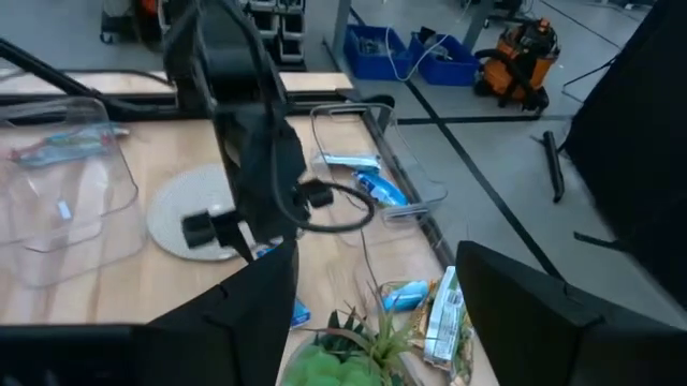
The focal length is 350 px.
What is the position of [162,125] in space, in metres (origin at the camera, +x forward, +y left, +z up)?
(0.670, 0.355, 0.135)

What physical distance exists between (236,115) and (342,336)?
233mm

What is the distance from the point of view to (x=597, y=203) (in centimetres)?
211.6

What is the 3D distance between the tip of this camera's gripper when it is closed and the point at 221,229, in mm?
319

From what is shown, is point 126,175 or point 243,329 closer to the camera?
point 243,329

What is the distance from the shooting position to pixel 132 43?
2.410m

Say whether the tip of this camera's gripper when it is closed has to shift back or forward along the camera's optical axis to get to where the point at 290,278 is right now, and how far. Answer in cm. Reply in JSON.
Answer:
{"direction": "back", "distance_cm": 1.8}

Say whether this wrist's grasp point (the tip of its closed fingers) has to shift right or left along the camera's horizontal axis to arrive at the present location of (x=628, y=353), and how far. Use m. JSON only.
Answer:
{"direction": "right", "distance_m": 0.031}

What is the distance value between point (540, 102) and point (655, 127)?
1.028m

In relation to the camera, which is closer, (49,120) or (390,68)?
(49,120)

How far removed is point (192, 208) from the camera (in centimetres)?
54.8

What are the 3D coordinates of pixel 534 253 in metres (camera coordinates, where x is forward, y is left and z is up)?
(1.779, -0.980, -0.302)

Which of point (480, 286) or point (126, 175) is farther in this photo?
point (126, 175)

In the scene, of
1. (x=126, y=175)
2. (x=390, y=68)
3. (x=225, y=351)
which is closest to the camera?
(x=225, y=351)

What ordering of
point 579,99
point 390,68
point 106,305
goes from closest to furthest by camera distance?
1. point 106,305
2. point 390,68
3. point 579,99

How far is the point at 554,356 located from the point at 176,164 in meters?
0.648

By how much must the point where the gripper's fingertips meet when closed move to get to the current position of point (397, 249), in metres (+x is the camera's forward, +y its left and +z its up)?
(0.463, -0.077, -0.071)

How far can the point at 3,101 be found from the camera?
617 millimetres

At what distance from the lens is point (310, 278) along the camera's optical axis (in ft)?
1.671

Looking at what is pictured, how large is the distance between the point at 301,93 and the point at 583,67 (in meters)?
4.123

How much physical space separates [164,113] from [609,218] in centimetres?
236.0

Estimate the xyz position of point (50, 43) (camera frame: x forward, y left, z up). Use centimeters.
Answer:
(223.9, 192.5, 99.6)

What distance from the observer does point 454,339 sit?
447 mm

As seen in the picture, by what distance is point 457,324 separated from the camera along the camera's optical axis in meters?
0.453

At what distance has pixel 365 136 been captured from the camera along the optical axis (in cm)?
76.1

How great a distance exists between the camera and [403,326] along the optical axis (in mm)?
470

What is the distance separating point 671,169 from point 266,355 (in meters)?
2.325
